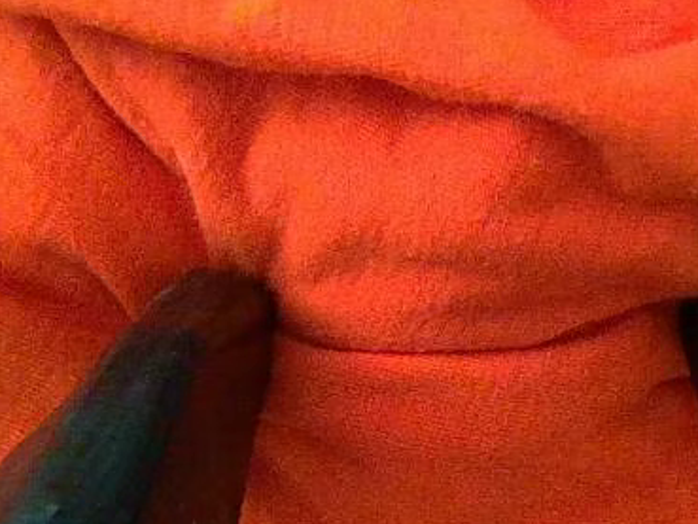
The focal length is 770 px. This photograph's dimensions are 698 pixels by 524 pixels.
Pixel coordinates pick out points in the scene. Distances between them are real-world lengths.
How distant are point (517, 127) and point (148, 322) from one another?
42mm

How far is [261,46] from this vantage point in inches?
2.85

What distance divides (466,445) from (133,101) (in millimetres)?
54

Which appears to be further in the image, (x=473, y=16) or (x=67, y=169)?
(x=67, y=169)

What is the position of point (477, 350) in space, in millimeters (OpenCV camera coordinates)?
(15, 10, 86)

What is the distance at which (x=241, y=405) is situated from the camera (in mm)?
86

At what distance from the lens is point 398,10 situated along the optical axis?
0.070 m

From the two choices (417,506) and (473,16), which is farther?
(417,506)

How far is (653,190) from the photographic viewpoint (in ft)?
0.235

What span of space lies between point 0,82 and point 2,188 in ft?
0.039

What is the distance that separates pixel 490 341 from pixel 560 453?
1.9 cm

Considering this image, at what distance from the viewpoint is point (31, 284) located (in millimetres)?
96

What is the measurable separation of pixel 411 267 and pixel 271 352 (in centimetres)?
2.3

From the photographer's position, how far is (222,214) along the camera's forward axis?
0.285 feet

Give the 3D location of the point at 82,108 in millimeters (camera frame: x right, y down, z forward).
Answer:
(-30, -17, 90)

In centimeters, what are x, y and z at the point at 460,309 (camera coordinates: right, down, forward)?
(1.2, 0.5, 8.1)

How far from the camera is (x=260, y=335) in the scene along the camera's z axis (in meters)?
0.089

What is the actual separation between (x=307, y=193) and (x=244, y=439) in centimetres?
2.9

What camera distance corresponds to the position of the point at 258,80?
8.1cm

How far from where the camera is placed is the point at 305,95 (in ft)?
0.264
